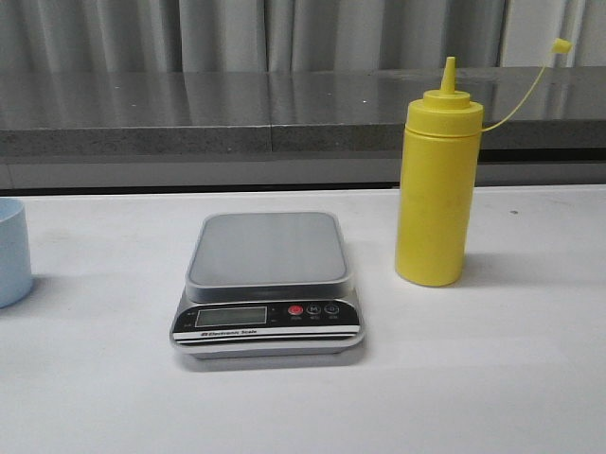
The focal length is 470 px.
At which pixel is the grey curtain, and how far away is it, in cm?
(37, 36), 126.7 cm
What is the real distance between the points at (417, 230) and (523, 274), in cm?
12.1
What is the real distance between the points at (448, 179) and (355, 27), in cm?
94.9
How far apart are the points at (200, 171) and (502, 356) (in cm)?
47.1
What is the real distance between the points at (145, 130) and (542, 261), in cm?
50.7
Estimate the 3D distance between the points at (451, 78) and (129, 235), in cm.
38.0
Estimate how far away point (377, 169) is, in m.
0.67
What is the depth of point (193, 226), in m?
0.56
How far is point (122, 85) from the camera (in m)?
1.23
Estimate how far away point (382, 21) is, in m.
1.17
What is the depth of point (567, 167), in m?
0.67
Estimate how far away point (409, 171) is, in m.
0.41
